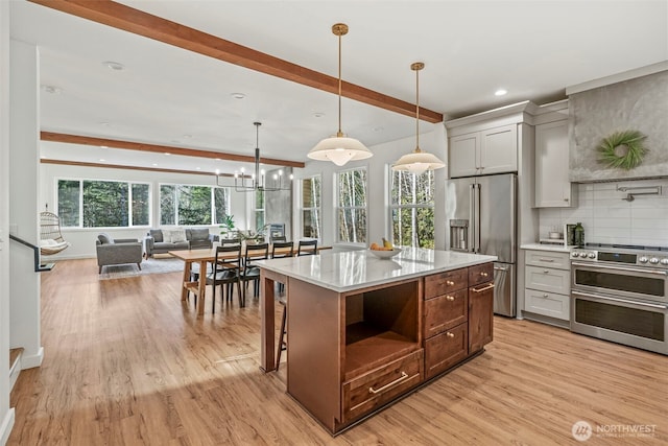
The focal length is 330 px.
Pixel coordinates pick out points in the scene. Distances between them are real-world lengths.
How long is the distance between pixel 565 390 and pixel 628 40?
2.83 meters

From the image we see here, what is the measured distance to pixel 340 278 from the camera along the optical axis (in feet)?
6.55

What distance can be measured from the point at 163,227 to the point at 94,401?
30.5ft

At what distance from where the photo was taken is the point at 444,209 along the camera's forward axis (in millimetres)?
4707

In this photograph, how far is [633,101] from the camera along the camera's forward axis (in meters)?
3.24

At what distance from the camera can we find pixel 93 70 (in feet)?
10.5

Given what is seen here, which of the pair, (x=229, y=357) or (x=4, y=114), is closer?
(x=4, y=114)

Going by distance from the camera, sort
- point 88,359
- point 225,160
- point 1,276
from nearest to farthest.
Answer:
point 1,276, point 88,359, point 225,160

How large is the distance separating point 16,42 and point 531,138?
5.23 metres

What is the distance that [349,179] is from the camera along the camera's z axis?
7.16 meters

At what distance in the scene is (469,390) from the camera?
239 centimetres

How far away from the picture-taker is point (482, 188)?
4215mm

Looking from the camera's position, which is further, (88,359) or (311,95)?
(311,95)

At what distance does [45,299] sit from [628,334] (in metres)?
7.44

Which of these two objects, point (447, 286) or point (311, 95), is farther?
point (311, 95)

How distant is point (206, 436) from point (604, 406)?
101 inches

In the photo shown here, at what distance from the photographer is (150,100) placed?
13.2 ft

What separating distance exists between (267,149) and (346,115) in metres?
2.85

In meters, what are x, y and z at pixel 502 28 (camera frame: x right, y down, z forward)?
(1.29, -1.49, 2.51)

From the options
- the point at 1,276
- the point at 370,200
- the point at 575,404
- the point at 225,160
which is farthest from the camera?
the point at 225,160

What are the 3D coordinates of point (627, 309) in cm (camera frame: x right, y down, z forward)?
(284, 84, 315)

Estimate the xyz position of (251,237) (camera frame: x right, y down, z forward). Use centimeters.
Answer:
(-145, 26, 571)

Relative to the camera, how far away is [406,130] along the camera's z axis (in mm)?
5395
